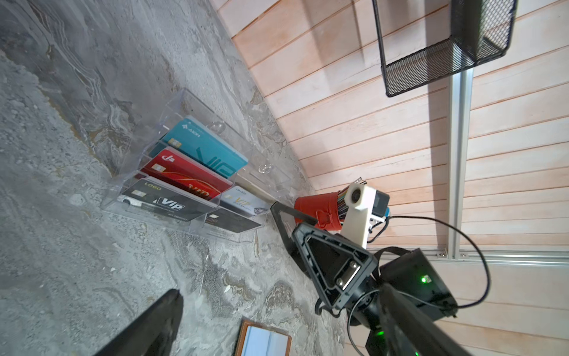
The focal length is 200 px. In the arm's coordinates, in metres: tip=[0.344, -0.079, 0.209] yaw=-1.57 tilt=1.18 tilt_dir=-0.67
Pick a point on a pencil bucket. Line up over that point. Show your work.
Pencil bucket: at (319, 205)
Spot straight below the gripper: (109, 280)
Offset right in the image ≈ 0.369 m
Offset up in the image ≈ 0.134 m
Image right, in the arm's axes = (cos(yaw), sin(yaw)) = (cos(-1.57), sin(-1.57)) = (0.001, -1.000)
Image up, in the arm's axes = (-sin(yaw), cos(yaw)) = (1.000, 0.001)
Move = offset right × image right + offset up × image up = 0.369 × (0.001, -1.000) + 0.134 × (1.000, 0.001) = (0.134, -0.369) m
New position = tip + move = (0.344, -0.079) + (0.134, -0.369) = (0.478, -0.448) m
Distance to move = √(0.134² + (-0.369)²) = 0.393 m
Lined up before the move (within 0.02 m)? 0.393 ≥ 0.02, so no
